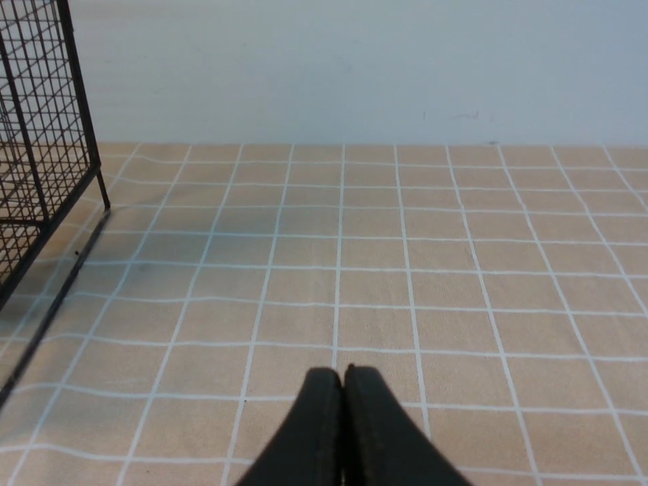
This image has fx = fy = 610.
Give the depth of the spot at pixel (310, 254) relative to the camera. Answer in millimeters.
The depth is 440 millimetres.

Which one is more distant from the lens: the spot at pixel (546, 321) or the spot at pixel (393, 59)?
The spot at pixel (393, 59) lies farther out.

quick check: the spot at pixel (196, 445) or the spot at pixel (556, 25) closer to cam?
Going with the spot at pixel (196, 445).

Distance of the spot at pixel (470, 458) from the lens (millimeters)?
296 millimetres or so.

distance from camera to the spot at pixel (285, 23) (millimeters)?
Roughly 522 millimetres.

